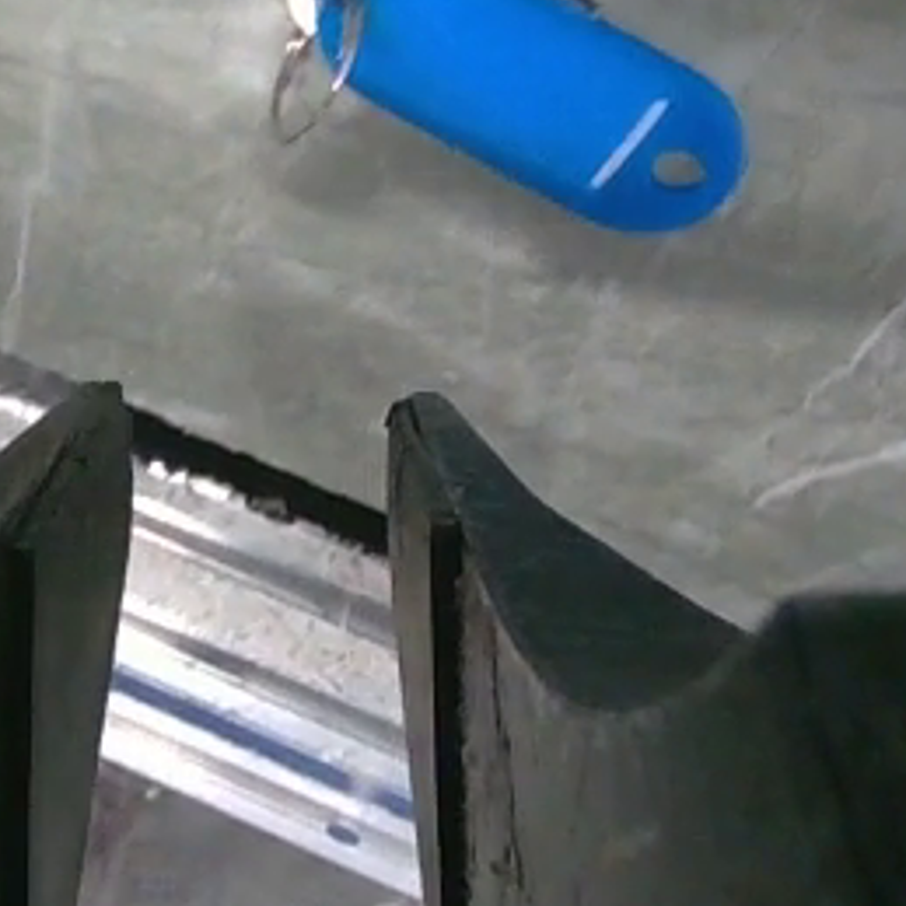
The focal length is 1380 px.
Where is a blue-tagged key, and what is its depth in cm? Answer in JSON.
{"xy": [463, 47], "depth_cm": 14.5}
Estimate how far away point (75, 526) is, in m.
0.116
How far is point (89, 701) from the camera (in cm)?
12.3
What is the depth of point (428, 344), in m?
0.178
